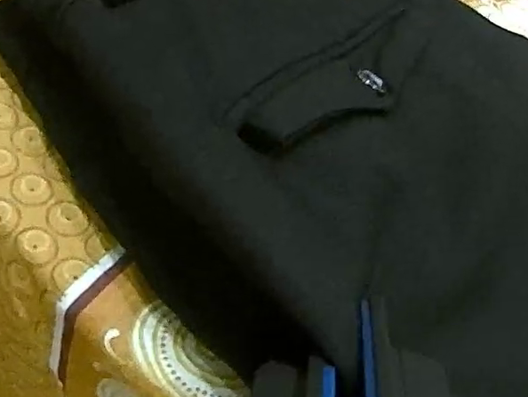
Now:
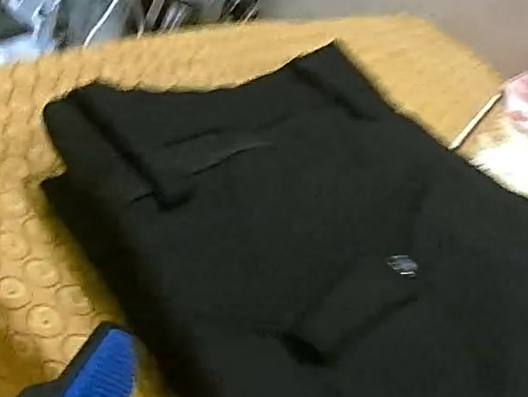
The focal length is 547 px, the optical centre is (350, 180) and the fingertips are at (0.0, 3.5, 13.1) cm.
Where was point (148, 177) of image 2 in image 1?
out of view
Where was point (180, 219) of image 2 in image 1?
[125, 17]
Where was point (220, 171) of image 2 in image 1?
out of view
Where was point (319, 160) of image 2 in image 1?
out of view
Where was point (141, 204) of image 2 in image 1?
[83, 2]
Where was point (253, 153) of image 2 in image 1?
out of view
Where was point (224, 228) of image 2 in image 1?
[174, 28]
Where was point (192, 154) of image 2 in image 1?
out of view
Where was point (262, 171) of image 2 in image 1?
out of view
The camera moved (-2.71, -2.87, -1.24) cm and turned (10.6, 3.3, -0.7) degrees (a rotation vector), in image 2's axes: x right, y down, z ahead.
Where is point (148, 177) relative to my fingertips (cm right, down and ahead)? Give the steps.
Same point in image 1: out of view, so can't triangulate
Depth: about 14.1 cm
Right of the camera: about -5.5 cm
Down from the camera: about -0.1 cm
From the fingertips = (right, down, depth) - fingertips = (-5.5, -0.1, 14.1) - (0.0, 3.5, 13.1) = (-5.5, -3.6, 1.0) cm
If I closed now, would that point be between the fingertips? no
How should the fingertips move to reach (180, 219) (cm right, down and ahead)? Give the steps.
Same point in image 1: (125, 17)
Lens distortion: too large to triangulate
Depth: about 14.1 cm
Right of the camera: about -4.6 cm
Down from the camera: about 1.0 cm
From the fingertips = (right, down, depth) - fingertips = (-4.6, 1.0, 14.1) - (0.0, 3.5, 13.1) = (-4.6, -2.5, 1.0) cm
If I closed now, would that point be between the fingertips? no
